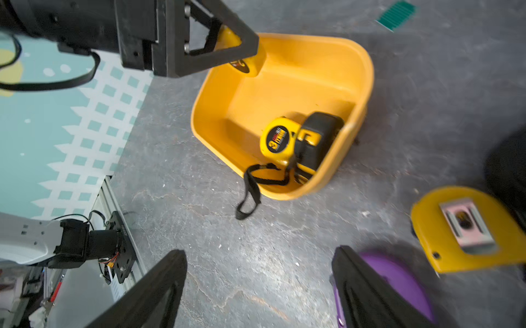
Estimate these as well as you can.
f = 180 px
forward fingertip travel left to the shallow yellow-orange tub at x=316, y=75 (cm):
21.7
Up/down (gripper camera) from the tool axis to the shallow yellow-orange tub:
up
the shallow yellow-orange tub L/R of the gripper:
right
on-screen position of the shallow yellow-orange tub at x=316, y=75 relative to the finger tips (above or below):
above
